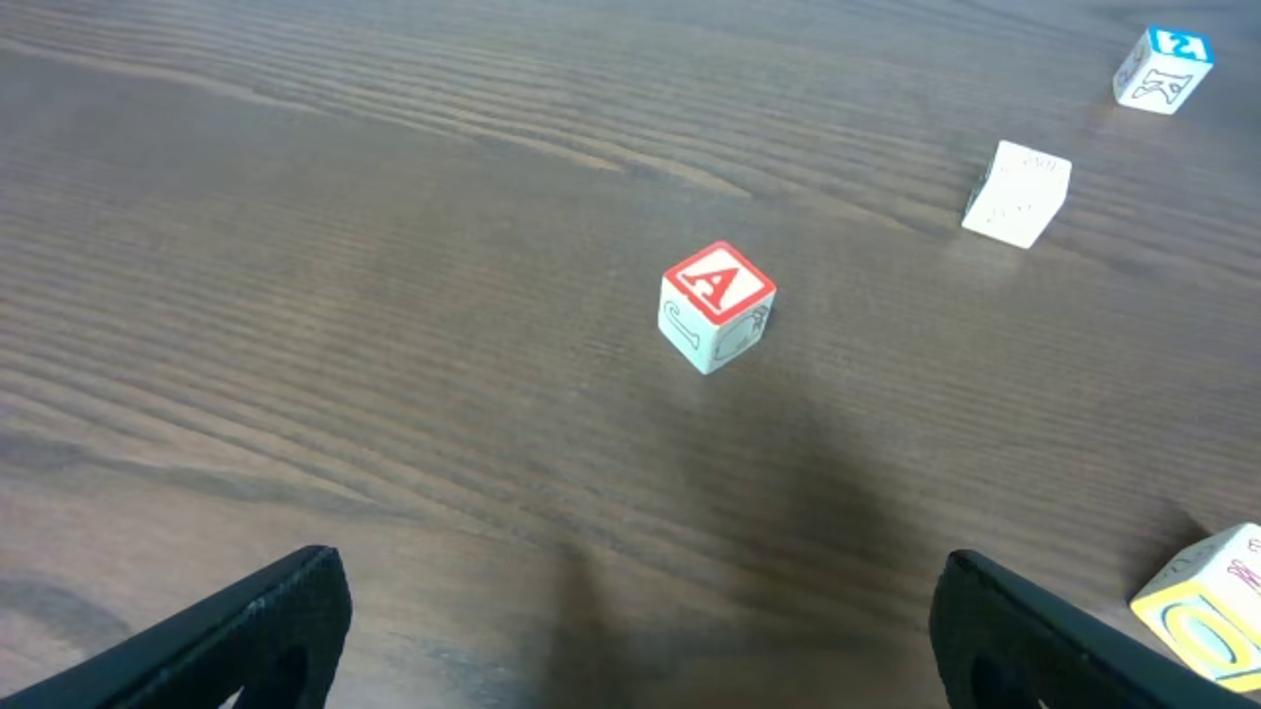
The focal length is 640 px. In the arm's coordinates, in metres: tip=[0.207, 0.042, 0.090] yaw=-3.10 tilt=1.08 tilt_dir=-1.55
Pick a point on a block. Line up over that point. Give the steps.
Block: at (718, 306)
Where the gripper would land: (616, 691)
Error right in the image ≈ 0.032 m
Error up in the image ≈ 0.114 m
Image right, in the arm's axes = (cos(yaw), sin(yaw)) = (cos(-3.10), sin(-3.10)) = (-0.999, -0.042)
Image up, in the arm's axes = (-sin(yaw), cos(yaw)) = (0.042, -0.999)
Move = error right * image right + error up * image up = 0.032 * (-0.999, -0.042) + 0.114 * (0.042, -0.999) = (-0.027, -0.115) m
New position = tip + move = (0.207, 0.042) + (-0.027, -0.115) = (0.180, -0.073) m
Distance to move = sqrt((-0.027)^2 + (-0.115)^2) = 0.118 m
Lined up to begin with (within 0.02 m)? 0.118 >= 0.02, so no
